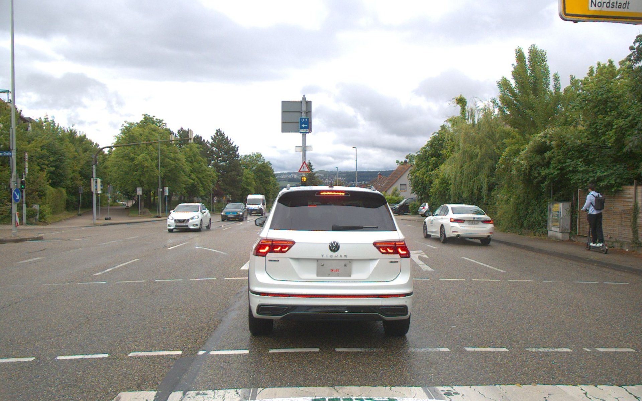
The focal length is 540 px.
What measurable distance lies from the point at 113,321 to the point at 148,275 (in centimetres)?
447

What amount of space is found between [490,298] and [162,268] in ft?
24.8

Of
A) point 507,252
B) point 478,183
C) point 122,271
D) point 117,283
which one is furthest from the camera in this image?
point 478,183

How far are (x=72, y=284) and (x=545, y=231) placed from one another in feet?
61.4

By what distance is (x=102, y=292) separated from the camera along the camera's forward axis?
9.34 m

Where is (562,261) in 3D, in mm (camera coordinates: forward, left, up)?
(14872, -6512, -1680)

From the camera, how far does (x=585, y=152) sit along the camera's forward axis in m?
19.6

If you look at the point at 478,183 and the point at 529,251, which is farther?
the point at 478,183

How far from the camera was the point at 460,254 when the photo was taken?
15.8 metres

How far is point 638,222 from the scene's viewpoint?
16739 mm

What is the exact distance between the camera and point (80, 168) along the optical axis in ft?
195

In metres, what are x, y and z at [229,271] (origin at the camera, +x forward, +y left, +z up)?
(11.61, 2.08, -1.52)

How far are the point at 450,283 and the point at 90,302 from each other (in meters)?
6.30

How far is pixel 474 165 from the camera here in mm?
32852

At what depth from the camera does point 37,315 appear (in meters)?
7.47

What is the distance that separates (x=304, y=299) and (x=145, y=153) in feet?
183

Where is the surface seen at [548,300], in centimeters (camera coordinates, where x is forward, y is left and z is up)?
(854, -351, -156)

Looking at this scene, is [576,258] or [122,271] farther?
[576,258]

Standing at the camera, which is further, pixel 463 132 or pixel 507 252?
pixel 463 132

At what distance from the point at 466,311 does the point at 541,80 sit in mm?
18365

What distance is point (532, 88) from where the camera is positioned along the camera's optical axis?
956 inches

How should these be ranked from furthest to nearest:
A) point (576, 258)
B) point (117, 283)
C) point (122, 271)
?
point (576, 258)
point (122, 271)
point (117, 283)

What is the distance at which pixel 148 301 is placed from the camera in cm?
813
